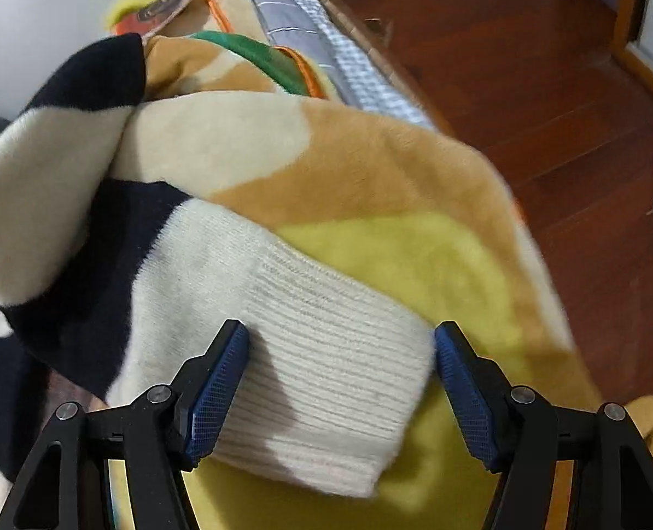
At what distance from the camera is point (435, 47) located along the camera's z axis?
0.918 meters

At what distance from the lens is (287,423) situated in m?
0.105

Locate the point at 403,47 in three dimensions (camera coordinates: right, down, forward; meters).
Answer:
(0.260, -0.738, 0.959)

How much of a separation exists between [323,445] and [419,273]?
74 millimetres

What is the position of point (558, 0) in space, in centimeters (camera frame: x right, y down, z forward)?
(94.7, -107.2, 80.9)

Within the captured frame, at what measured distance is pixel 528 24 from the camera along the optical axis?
2.691 feet

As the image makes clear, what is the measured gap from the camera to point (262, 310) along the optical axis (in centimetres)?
12.1

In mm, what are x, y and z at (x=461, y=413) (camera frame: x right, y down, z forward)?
(37, 42, 83)

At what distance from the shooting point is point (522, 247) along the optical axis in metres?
0.132

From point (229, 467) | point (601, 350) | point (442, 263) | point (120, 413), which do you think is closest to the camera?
point (120, 413)

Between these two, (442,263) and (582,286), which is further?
(582,286)

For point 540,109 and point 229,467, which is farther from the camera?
point 540,109

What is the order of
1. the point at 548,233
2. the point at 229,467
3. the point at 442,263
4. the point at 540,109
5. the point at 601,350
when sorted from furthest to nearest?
the point at 540,109 → the point at 548,233 → the point at 601,350 → the point at 442,263 → the point at 229,467

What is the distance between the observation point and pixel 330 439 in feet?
0.334

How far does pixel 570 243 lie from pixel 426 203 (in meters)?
0.686

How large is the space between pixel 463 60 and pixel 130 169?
106.3 centimetres

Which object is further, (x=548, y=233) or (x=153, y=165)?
(x=548, y=233)

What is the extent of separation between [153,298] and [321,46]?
0.313 meters

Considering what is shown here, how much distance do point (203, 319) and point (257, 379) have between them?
0.107ft

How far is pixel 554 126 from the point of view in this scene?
0.692m

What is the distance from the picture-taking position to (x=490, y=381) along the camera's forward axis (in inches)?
3.06

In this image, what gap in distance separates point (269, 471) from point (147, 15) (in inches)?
28.38

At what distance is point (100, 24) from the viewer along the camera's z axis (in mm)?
919
